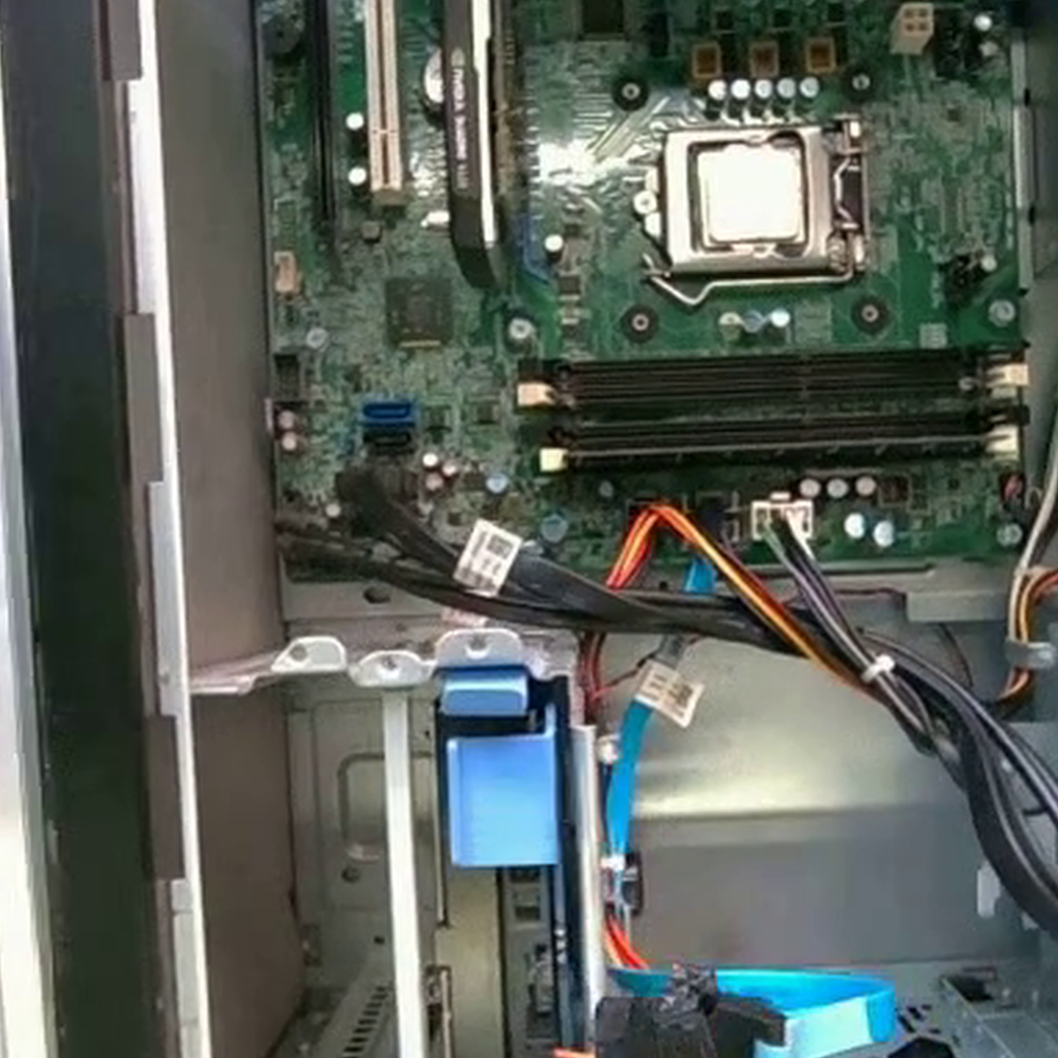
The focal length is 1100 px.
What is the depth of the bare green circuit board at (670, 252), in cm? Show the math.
Real size ≈ 24.4 cm
Opposite edges: (272, 252), (1017, 252)
Size in pixels = 1017 - 272 = 745 px
Depth = focal length × real size / size in pixels = 1100 × 24.4 / 745 = 36.0 cm
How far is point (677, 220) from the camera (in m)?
0.353
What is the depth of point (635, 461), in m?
0.347
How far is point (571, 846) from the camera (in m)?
0.232
